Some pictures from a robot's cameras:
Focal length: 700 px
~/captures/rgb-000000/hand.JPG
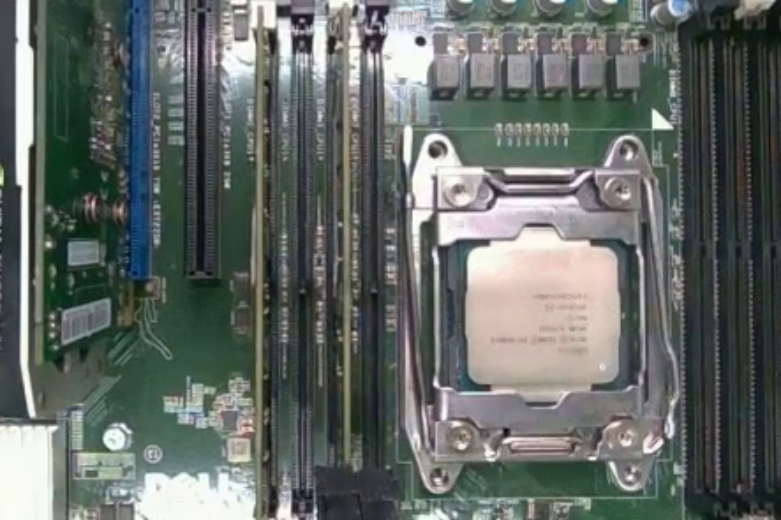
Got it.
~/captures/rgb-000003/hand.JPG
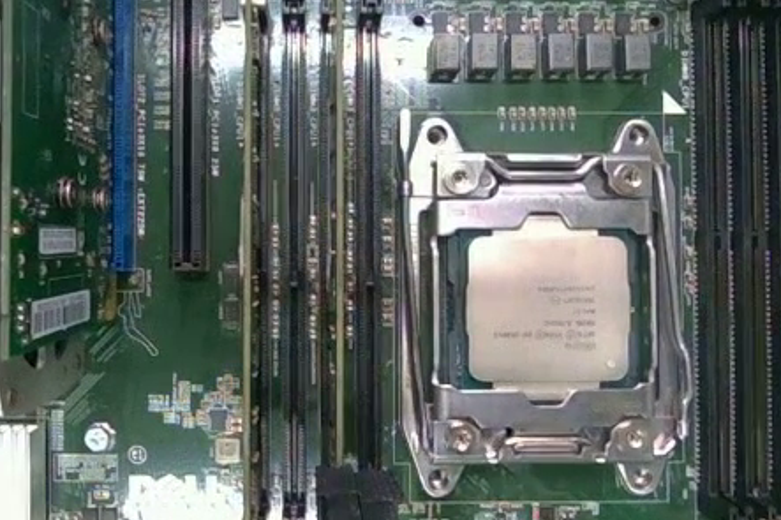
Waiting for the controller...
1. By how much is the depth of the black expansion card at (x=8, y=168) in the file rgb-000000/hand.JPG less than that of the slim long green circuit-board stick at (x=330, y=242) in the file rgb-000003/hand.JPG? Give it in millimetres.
58
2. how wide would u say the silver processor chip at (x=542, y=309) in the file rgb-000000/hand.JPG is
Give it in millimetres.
44
